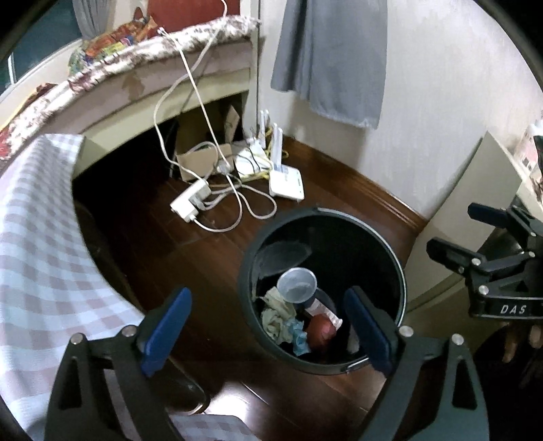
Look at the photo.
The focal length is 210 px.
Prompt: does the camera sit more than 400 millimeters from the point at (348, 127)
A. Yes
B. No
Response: A. Yes

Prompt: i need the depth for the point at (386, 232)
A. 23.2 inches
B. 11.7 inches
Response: A. 23.2 inches

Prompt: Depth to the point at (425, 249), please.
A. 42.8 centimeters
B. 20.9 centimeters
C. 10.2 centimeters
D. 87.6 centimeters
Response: A. 42.8 centimeters

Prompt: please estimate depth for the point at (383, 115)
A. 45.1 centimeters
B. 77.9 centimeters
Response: A. 45.1 centimeters

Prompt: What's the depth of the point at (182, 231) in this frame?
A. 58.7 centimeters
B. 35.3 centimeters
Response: A. 58.7 centimeters

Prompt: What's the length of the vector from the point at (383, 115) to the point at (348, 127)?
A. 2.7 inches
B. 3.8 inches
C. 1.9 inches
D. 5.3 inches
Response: D. 5.3 inches

